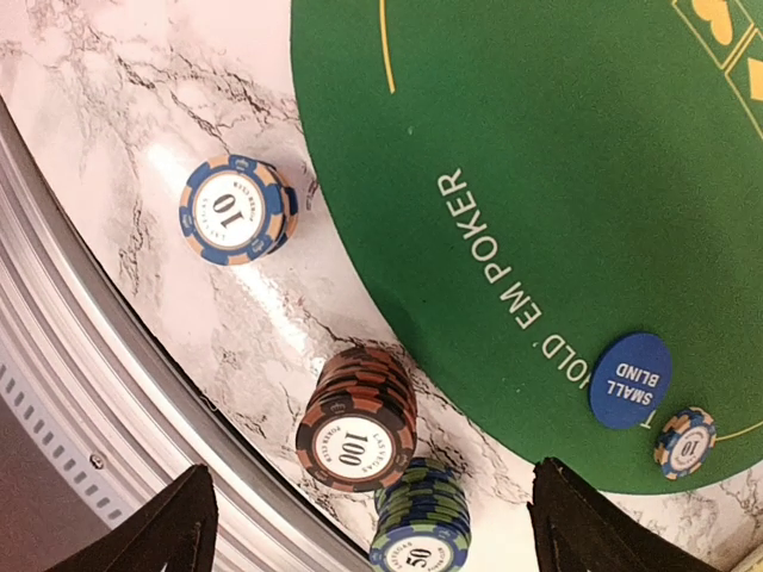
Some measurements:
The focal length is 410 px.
Prompt: Which side of the fingers is the blue button on, and how far over?
Response: Right: 121 millimeters.

Prompt: How much distance separates the camera from the blue button?
Response: 161 millimeters.

